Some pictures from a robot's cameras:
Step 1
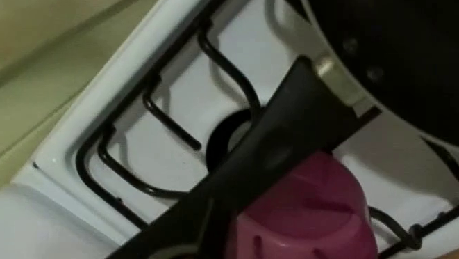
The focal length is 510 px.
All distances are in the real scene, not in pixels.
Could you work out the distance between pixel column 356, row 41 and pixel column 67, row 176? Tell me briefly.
About 0.253 meters apart.
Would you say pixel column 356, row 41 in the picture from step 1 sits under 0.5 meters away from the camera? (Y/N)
Y
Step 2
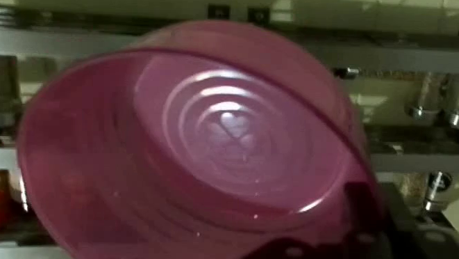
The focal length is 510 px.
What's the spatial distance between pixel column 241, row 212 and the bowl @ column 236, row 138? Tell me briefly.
0.036 meters or so.
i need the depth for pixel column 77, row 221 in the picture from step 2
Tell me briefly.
0.198 meters or so.
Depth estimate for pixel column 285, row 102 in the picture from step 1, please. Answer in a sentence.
I'd say 0.253 meters.
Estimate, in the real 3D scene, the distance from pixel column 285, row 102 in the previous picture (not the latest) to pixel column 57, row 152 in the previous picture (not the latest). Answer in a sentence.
I'd say 0.212 meters.
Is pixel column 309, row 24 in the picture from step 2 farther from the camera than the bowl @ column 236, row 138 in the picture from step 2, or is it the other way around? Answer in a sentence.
Pixel column 309, row 24 in the picture from step 2 is the farther one.
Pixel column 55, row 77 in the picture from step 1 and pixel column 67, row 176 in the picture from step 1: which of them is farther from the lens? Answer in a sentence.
The more distant is pixel column 55, row 77 in the picture from step 1.
